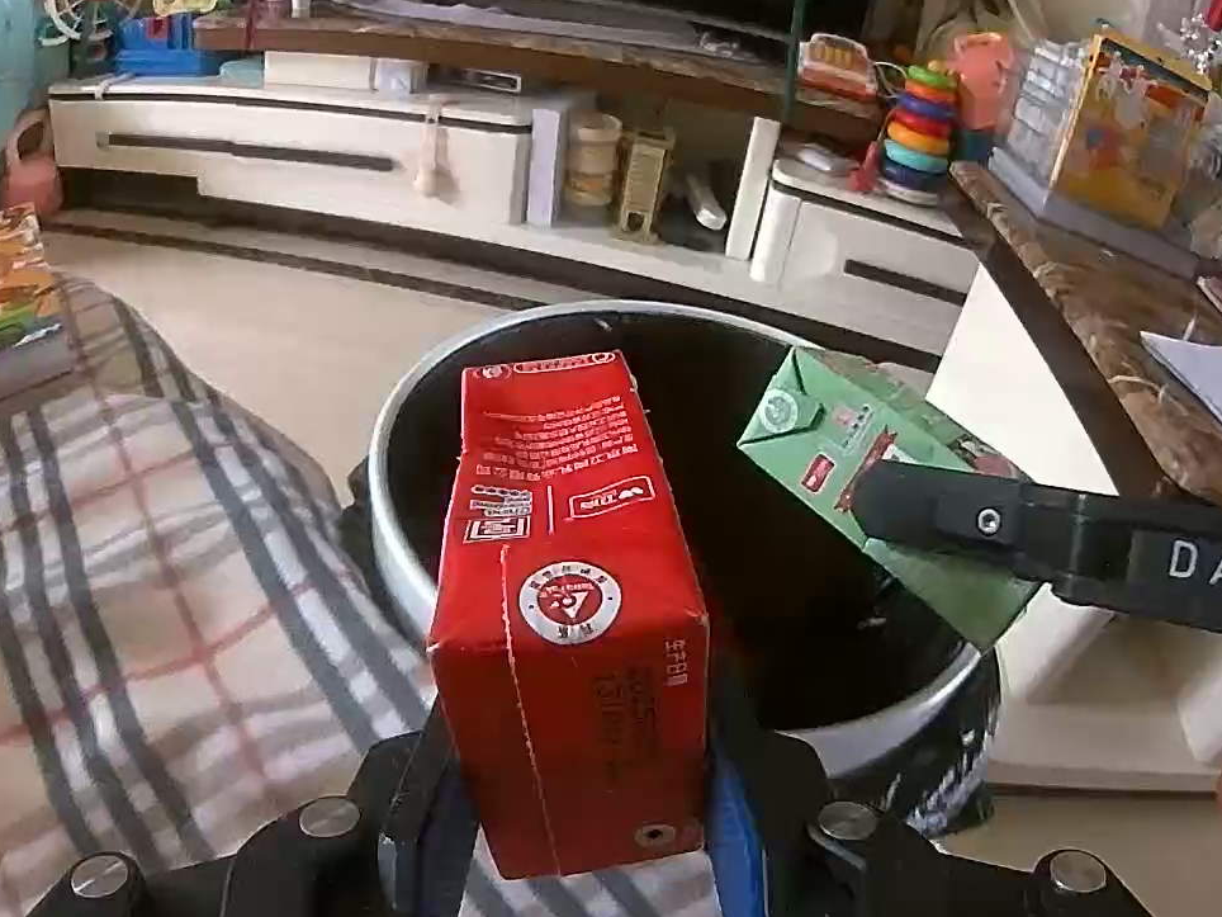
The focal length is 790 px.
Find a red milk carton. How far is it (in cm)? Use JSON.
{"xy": [569, 624], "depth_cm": 8.7}
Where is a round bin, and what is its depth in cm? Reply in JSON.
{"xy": [858, 641], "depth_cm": 28.3}
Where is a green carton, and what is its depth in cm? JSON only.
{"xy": [829, 412], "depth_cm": 18.3}
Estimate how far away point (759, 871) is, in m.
0.075
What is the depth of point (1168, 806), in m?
0.655
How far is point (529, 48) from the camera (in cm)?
116.1
